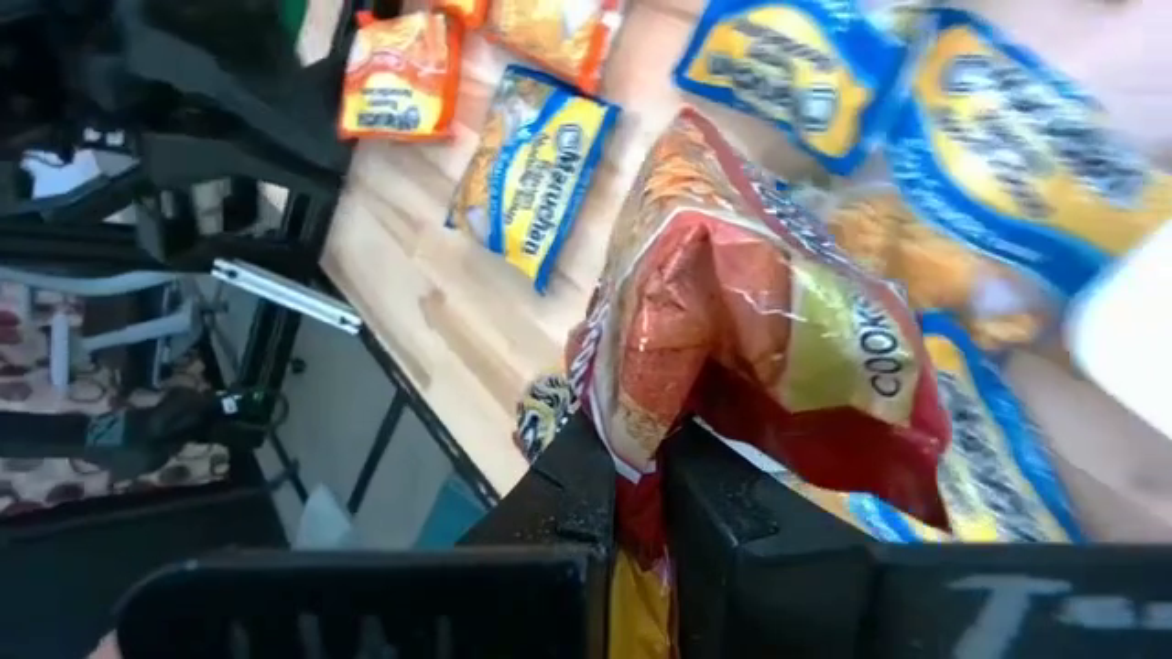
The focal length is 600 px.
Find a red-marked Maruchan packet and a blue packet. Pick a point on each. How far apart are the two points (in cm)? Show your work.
Red-marked Maruchan packet: pixel (400, 83), depth ≈ 52.0 cm
Blue packet: pixel (522, 185), depth ≈ 41.9 cm
Gap across the image ≈ 16.3 cm
Depth gap = 52.0 − 41.9 = 10.1 cm
Total distance = √(gap across the image² + depth gap²) = √(16.3² + 10.1²) = 19.2 cm
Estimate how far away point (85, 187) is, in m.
0.50
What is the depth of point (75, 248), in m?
0.51
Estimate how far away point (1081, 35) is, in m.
0.25
